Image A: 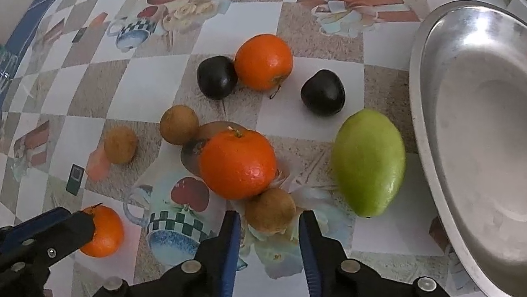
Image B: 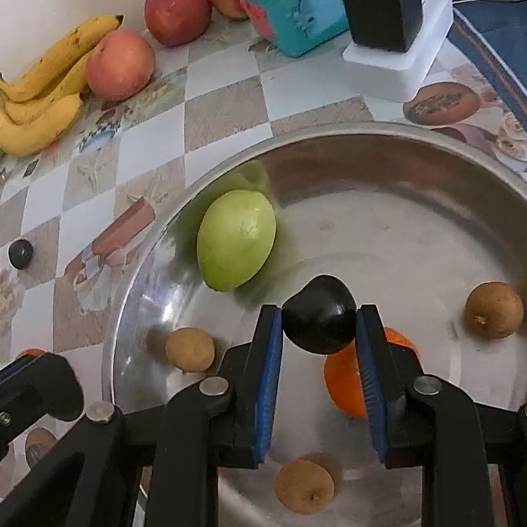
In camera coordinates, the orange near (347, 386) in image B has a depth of 13.3 cm.
